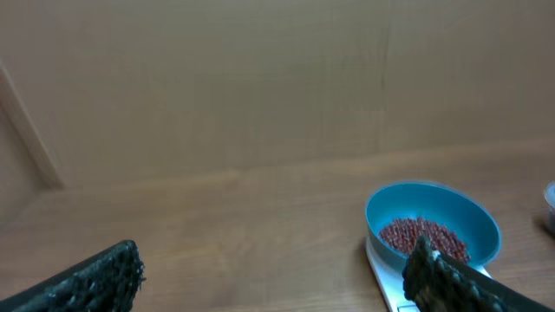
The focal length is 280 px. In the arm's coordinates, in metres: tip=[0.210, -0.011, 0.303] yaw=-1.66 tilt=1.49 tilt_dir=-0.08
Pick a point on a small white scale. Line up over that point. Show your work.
Small white scale: pixel (388, 276)
Where the gripper would land: below the picture
Offset right in the picture ~ 0.144 m
Offset up in the picture ~ 0.198 m
Picture right, in the arm's axes = (cos(yaw), sin(yaw)) = (cos(-1.66), sin(-1.66)) = (-0.089, -0.996)
Picture up, in the arm's axes = (-sin(yaw), cos(yaw)) = (0.996, -0.089)
Move = offset right * picture right + offset up * picture up = 0.144 * (-0.089, -0.996) + 0.198 * (0.996, -0.089) = (0.184, -0.161) m
Target = tip + move = (0.210, -0.011) + (0.184, -0.161) = (0.394, -0.172) m
Distance to move = sqrt(0.184**2 + (-0.161)**2) = 0.244 m
Lined up before moving (within 0.02 m)? 0.244 >= 0.02, so no
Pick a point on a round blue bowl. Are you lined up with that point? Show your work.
Round blue bowl: pixel (413, 199)
Where the gripper would land: below the picture
Offset right in the picture ~ 0.213 m
Offset up in the picture ~ 0.304 m
Picture right, in the arm's axes = (cos(yaw), sin(yaw)) = (cos(-1.66), sin(-1.66)) = (-0.089, -0.996)
Picture up, in the arm's axes = (-sin(yaw), cos(yaw)) = (0.996, -0.089)
Move = offset right * picture right + offset up * picture up = 0.213 * (-0.089, -0.996) + 0.304 * (0.996, -0.089) = (0.284, -0.239) m
Target = tip + move = (0.210, -0.011) + (0.284, -0.239) = (0.494, -0.250) m
Distance to move = sqrt(0.284**2 + (-0.239)**2) = 0.371 m
Lined up (within 0.02 m)? 0.371 >= 0.02, so no
